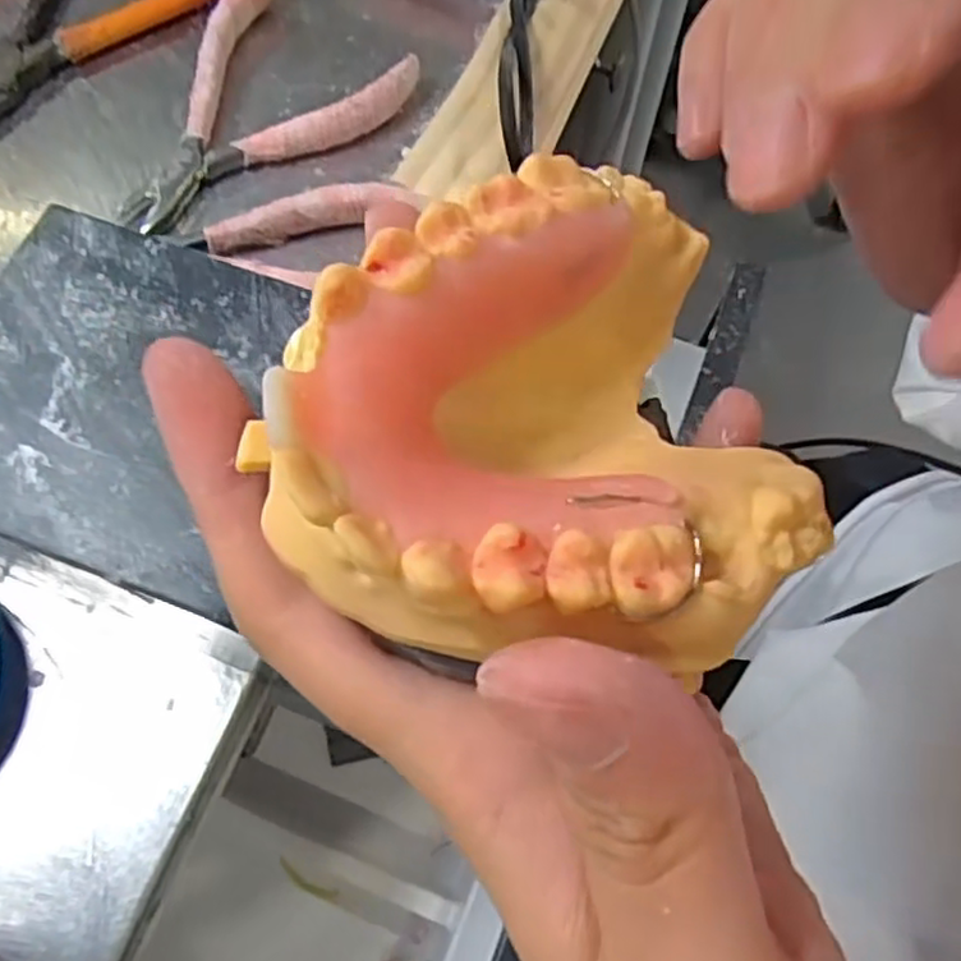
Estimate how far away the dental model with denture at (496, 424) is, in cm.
11.7
